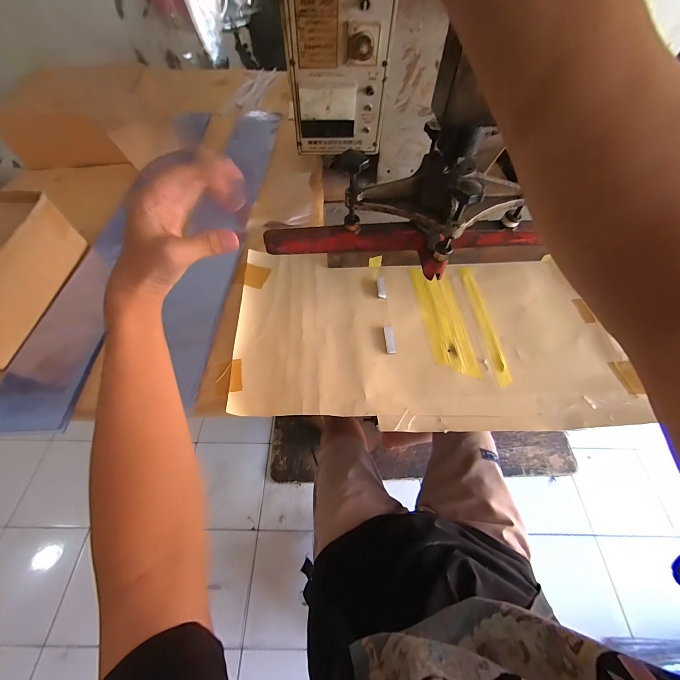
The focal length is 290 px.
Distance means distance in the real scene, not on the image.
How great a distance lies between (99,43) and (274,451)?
2.155 meters

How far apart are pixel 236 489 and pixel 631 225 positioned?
1.367 m

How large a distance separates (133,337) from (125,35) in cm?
210.9

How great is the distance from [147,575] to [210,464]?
114.7 centimetres

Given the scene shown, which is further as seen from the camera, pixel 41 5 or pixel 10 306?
pixel 41 5

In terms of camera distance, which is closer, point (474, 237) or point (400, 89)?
point (474, 237)

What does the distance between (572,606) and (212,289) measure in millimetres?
1685

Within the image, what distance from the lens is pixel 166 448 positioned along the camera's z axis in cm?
25.2

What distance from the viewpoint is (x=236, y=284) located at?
1.580 feet

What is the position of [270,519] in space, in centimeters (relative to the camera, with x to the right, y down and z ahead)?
(-26.8, 69.3, 113.3)

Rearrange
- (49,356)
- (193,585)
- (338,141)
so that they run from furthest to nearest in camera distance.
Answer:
(338,141)
(49,356)
(193,585)

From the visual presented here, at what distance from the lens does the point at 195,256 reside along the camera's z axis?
0.258 m

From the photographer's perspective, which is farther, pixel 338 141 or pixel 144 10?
pixel 144 10

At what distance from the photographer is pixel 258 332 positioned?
0.430 m

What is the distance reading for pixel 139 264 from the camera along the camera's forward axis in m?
0.250

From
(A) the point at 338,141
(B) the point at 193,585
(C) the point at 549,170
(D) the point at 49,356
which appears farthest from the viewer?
(A) the point at 338,141

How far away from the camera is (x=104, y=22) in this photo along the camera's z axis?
1.398 m

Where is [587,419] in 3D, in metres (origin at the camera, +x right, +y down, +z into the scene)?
(0.310, 0.100, 0.367)

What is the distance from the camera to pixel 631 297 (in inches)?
7.16

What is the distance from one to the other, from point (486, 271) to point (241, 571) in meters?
1.251

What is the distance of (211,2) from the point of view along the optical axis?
1.305 meters

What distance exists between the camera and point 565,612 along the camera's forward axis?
1.121 metres

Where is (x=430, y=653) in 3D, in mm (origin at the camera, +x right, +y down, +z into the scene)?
(76, 262, 245)
